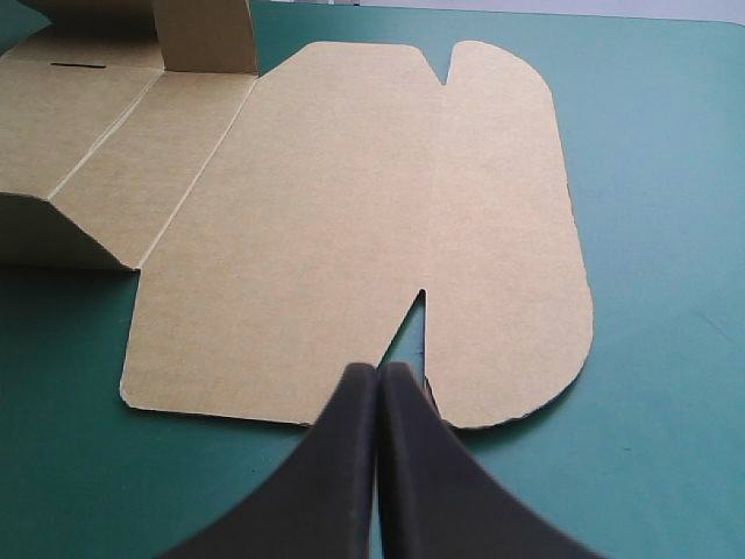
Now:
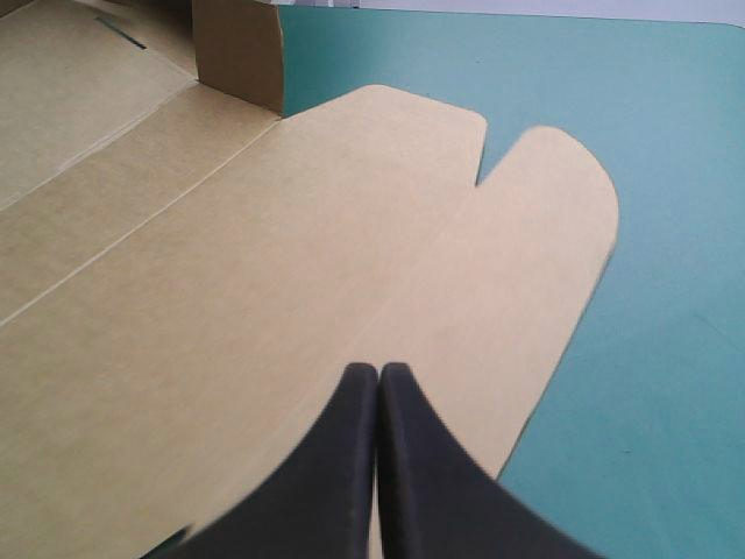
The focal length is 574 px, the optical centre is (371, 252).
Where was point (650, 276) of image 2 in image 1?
[650, 274]
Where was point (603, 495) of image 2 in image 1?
[603, 492]
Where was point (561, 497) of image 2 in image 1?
[562, 495]
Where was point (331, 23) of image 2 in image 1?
[330, 19]
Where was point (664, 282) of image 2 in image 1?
[664, 280]
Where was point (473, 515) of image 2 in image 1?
on the gripper
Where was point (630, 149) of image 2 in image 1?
[630, 147]
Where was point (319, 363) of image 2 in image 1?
[320, 360]
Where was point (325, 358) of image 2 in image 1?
[325, 355]
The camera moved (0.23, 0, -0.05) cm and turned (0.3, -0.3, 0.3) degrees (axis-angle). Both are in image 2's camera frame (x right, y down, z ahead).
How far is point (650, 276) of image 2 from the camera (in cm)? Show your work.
Same point in image 1: (650, 274)
Lens distortion: small
Corrected for the turn = (650, 274) rotated by (-0.3, 0.3, -0.3) degrees = (654, 276)
Disparity in x = 654 − 650 = 4 px, too small to triangulate
Depth ≈ 36.5 cm
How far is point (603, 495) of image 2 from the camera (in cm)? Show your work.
Same point in image 1: (603, 492)
Lens distortion: small
Corrected for the turn = (603, 492) rotated by (-0.3, 0.3, -0.3) degrees = (608, 495)
Disparity in x = 608 − 603 = 5 px, too small to triangulate
Depth ≈ 26.2 cm
